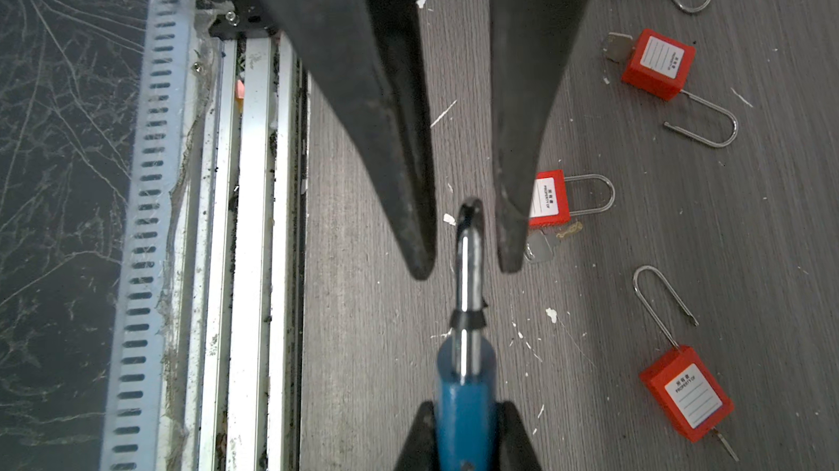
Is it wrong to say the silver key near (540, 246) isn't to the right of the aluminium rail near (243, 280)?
Yes.
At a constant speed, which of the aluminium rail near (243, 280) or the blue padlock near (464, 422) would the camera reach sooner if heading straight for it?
The blue padlock.
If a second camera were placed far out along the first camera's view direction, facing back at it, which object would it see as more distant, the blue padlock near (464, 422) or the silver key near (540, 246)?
The blue padlock.
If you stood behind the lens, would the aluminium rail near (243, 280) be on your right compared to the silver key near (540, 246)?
No.
